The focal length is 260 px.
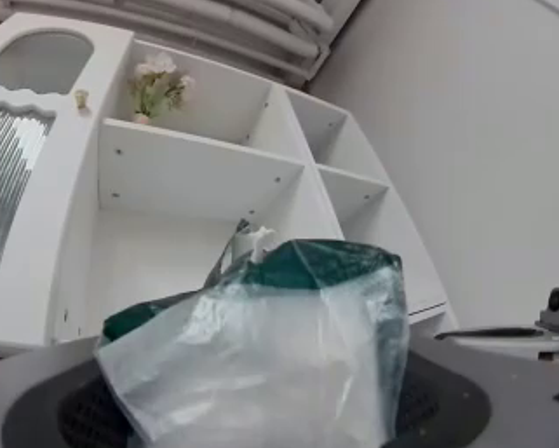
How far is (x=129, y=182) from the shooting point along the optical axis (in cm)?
46.5

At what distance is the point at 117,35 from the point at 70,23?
0.406 ft

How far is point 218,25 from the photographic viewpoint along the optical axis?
1016 mm

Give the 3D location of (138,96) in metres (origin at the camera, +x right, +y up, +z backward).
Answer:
(-0.317, 0.284, -0.498)

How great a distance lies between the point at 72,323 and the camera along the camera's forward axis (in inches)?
11.31

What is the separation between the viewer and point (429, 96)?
0.935 meters

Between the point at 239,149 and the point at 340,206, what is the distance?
36.6 centimetres

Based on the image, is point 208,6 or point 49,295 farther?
point 208,6

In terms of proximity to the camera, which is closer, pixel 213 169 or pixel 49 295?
pixel 49 295

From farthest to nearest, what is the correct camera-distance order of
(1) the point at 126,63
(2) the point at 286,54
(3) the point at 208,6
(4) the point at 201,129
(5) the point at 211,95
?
1. (2) the point at 286,54
2. (3) the point at 208,6
3. (4) the point at 201,129
4. (5) the point at 211,95
5. (1) the point at 126,63

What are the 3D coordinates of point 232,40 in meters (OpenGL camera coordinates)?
(-0.225, 0.920, -1.118)

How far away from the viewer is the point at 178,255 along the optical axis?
1.826 ft

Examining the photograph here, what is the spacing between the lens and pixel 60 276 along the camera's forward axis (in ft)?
0.729

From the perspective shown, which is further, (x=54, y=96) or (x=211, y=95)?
(x=211, y=95)

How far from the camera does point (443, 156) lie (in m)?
0.894

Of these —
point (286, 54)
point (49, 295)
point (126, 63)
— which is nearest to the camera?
point (49, 295)

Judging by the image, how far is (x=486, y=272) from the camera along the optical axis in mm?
745

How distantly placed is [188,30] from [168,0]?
0.593ft

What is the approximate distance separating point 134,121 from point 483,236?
1055 millimetres

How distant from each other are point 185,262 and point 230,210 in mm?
164

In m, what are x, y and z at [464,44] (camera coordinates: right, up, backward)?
(0.745, 0.674, -0.785)

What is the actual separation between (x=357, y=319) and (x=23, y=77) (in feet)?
1.875

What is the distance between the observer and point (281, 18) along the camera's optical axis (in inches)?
52.51
